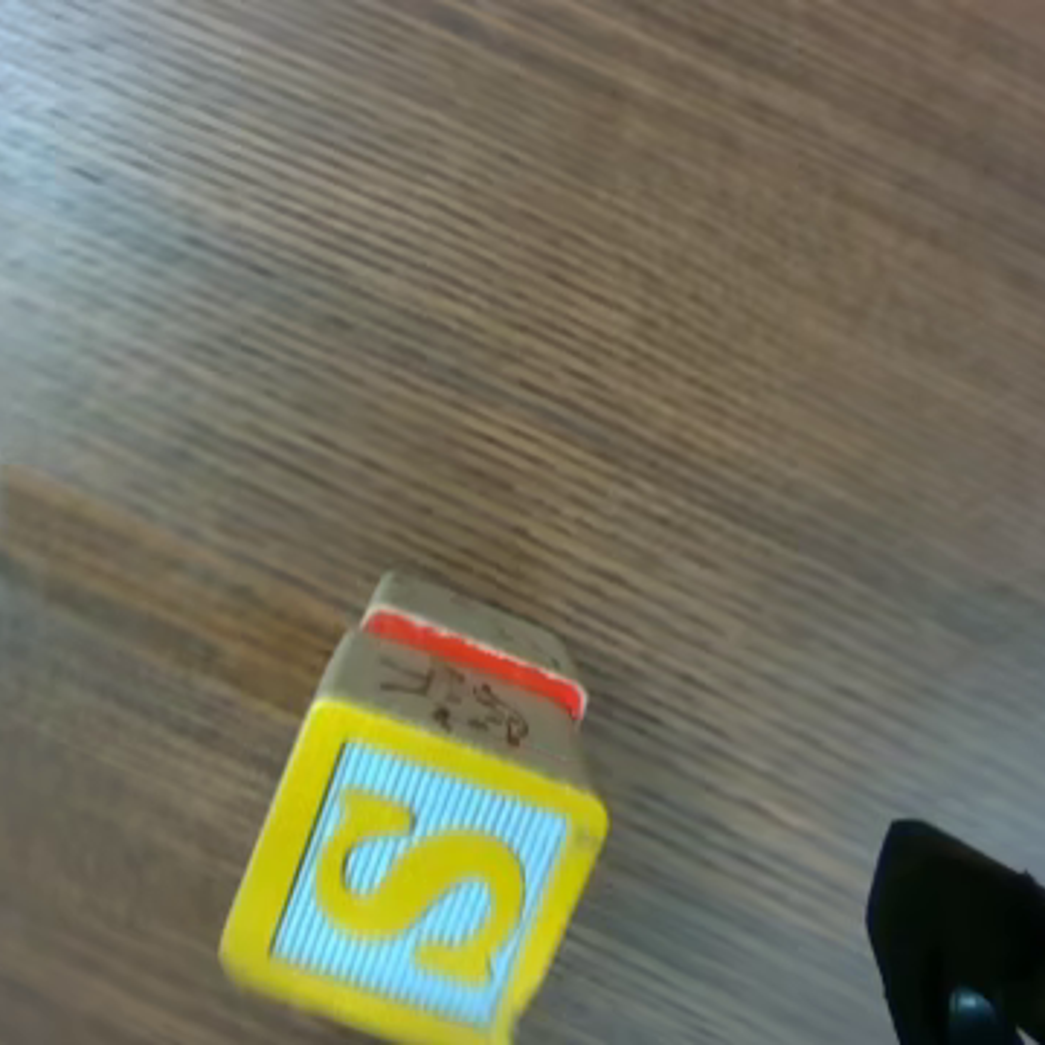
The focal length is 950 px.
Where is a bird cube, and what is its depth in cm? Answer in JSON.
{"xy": [436, 822], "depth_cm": 8.7}
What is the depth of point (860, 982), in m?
0.150
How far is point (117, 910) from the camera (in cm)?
15.3
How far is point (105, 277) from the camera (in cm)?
14.3
